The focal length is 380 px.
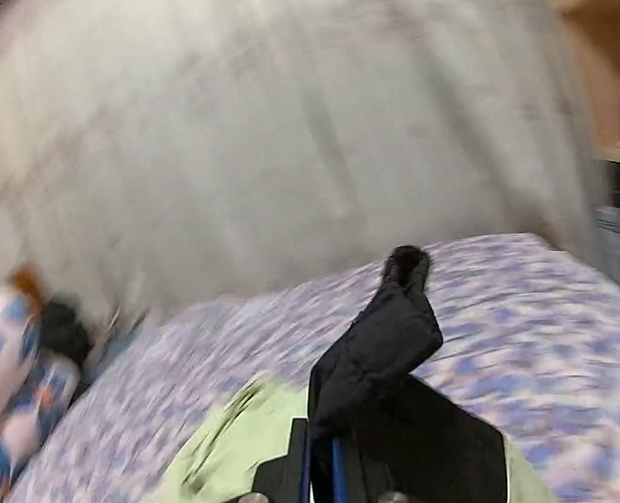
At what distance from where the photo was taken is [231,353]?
92.9cm

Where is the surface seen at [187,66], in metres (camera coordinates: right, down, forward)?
(-0.441, -0.704, 1.215)

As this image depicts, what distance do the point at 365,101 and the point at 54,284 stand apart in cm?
150.6

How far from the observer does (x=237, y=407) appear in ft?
2.082

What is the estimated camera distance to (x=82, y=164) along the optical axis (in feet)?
4.348

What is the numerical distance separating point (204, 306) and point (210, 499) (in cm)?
103.3

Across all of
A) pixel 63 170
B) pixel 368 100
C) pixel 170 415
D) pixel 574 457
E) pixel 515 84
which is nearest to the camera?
pixel 574 457

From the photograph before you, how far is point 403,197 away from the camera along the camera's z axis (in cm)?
125.7

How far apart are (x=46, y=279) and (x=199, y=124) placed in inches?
39.83

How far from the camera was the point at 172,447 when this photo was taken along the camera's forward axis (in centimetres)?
61.5

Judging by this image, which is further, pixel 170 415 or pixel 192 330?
pixel 192 330

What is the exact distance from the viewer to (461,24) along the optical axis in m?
0.967

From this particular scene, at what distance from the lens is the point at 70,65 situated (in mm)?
1229

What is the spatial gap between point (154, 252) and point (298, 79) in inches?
33.88

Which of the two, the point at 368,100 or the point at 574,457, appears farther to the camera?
the point at 368,100

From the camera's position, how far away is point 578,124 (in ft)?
3.106

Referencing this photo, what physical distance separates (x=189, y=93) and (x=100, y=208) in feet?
1.912

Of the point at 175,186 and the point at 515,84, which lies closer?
the point at 515,84

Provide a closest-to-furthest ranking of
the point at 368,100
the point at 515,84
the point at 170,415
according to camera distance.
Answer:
the point at 170,415, the point at 515,84, the point at 368,100

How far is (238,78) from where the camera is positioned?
47.56 inches

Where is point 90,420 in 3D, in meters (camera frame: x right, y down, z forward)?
(-0.594, 0.416, 0.796)

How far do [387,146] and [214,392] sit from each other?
0.923m

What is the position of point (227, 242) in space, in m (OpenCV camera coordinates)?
(-0.312, -0.038, 1.403)
